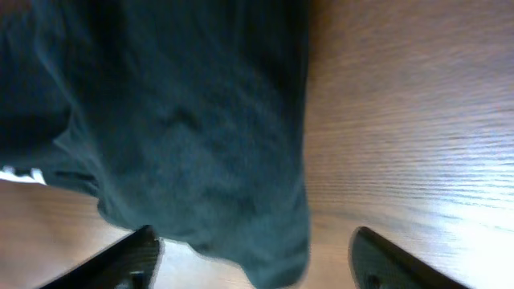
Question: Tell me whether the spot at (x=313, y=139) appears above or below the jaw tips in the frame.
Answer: above

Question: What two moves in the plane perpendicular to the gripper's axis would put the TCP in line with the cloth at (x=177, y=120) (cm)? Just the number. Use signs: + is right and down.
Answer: (-4.6, -1.9)

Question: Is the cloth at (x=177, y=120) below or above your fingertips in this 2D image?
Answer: above

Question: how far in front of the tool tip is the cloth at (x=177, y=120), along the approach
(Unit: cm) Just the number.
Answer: 7.6

